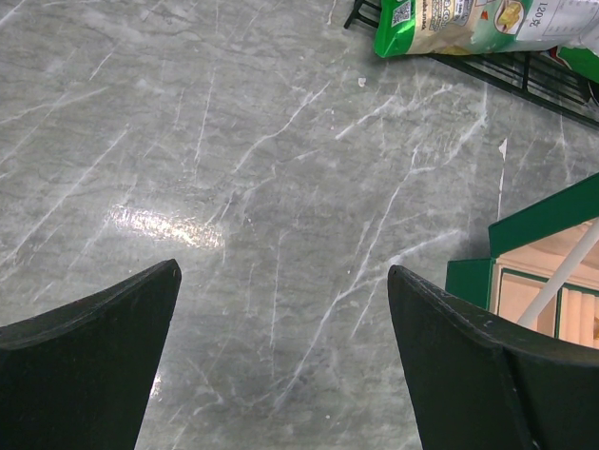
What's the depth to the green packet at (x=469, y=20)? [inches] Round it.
13in

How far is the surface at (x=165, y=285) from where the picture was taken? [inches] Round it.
5in

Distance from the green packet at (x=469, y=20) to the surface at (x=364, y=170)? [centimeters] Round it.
15cm

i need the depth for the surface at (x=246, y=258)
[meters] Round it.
0.32m

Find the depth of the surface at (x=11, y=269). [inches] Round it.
11in

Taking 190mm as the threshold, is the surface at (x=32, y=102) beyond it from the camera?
Yes

